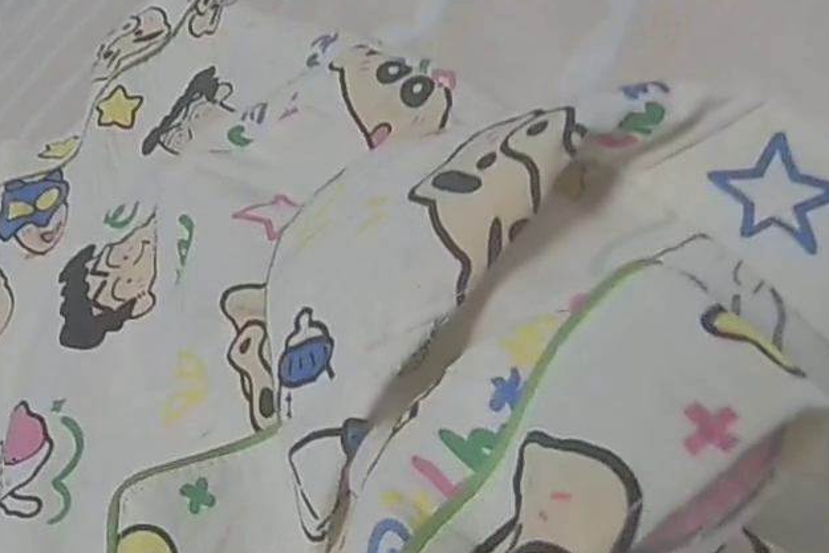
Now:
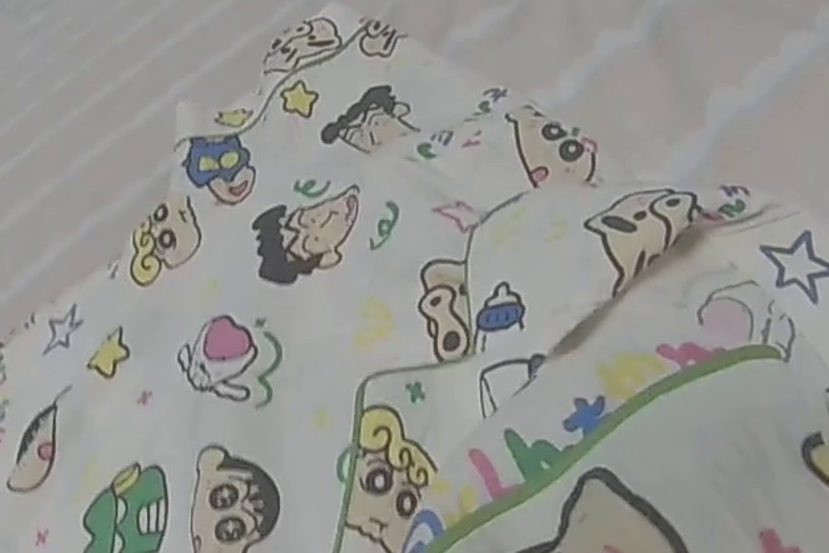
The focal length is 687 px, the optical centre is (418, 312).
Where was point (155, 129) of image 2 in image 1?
[4, 179]
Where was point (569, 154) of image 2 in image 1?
[415, 97]
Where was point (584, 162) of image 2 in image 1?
[436, 103]
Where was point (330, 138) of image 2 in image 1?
[151, 148]
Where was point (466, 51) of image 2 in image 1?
[306, 2]
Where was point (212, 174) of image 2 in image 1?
[23, 221]
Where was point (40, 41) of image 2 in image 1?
out of view
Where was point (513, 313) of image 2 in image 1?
[320, 354]
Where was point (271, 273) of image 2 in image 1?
[74, 337]
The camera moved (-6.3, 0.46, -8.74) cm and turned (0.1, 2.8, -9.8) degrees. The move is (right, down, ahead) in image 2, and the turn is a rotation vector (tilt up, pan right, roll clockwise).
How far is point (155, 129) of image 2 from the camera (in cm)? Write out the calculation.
In image 1: (4, 179)
Lens distortion: too large to triangulate
Depth by eye ≈ 42.5 cm
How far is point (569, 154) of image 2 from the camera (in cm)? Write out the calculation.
In image 1: (415, 97)
Lens distortion: small
Corrected for the turn = (415, 97) rotated by (-0.1, -2.8, 9.8) degrees = (418, 98)
Parallax in x = 418 - 569 = -151 px
Pixels from centre = 418 - 418 = 0 px
Depth = (focal length · move right - pixels from centre · move ahead) / parallax = (687 · (-6.3) - 0 · (-8.74)) / (-151) = (-4328.1 - 0) / (-151) = -4328.1 / (-151) = 28.7 cm
